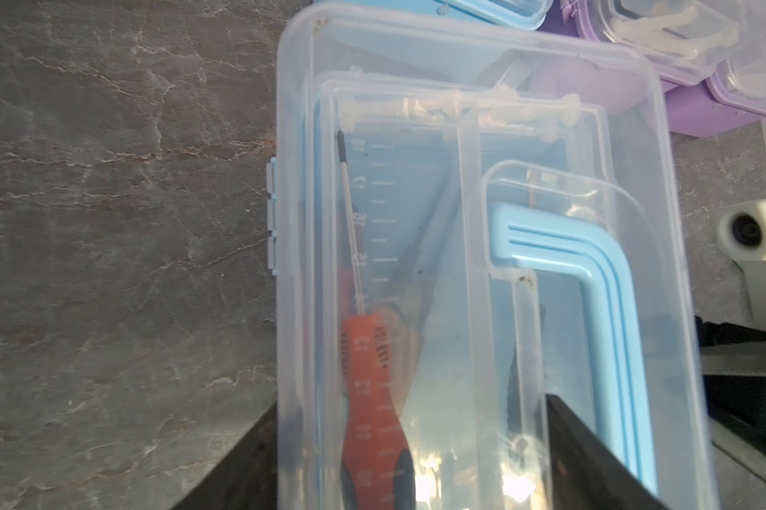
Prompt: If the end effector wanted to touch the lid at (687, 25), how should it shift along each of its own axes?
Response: Right by 0.209 meters / up by 0.127 meters / forward by 0.205 meters.

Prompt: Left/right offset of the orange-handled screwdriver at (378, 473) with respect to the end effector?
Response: Left by 0.008 meters.

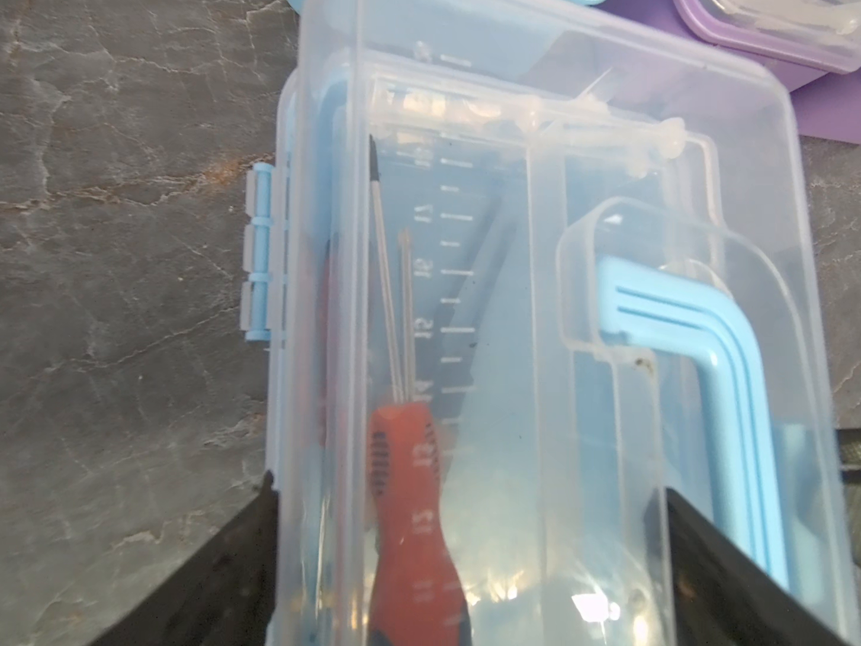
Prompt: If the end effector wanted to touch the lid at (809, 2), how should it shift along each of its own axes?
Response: Right by 0.180 meters / up by 0.119 meters / forward by 0.178 meters.

